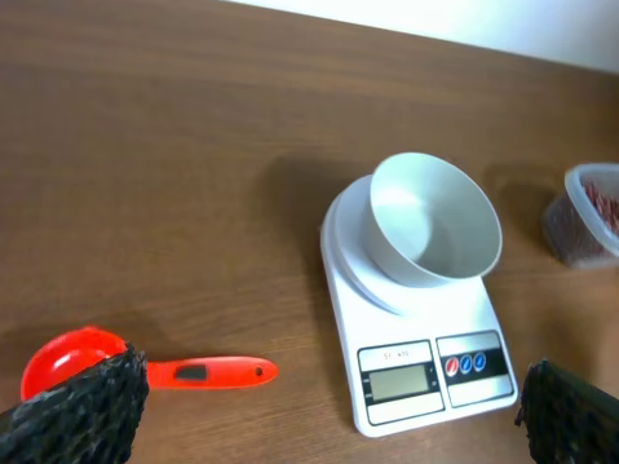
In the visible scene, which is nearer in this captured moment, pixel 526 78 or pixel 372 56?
pixel 372 56

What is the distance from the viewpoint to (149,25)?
467mm

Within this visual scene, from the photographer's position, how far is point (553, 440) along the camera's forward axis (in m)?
0.083

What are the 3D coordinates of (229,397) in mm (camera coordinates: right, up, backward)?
(-55, -115, -296)

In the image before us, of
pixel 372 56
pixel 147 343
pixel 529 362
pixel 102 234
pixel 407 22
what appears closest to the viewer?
pixel 147 343

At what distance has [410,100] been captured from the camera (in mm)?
546

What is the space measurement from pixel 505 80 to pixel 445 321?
491 mm

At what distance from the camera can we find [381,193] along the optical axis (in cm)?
36.7

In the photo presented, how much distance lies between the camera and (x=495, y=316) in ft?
1.219

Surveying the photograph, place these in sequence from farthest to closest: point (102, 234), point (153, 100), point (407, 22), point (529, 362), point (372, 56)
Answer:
point (407, 22) > point (372, 56) > point (153, 100) > point (529, 362) > point (102, 234)

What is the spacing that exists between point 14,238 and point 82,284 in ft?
0.190

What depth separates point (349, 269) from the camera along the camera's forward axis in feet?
1.104

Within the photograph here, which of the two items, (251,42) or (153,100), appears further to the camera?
(251,42)

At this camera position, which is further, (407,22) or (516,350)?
(407,22)

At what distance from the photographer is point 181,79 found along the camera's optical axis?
43.9 centimetres

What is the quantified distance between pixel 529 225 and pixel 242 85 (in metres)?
0.371

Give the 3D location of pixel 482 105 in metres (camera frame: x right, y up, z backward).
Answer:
(0.254, 0.186, -0.596)

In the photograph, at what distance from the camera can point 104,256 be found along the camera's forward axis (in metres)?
0.322

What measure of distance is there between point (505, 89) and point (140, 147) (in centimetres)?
55.3

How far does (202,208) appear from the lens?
14.46 inches

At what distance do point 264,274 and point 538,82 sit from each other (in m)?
0.624

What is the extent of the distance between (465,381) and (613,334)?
0.232 meters

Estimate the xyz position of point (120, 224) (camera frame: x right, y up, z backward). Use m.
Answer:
(-0.147, 0.006, -0.339)
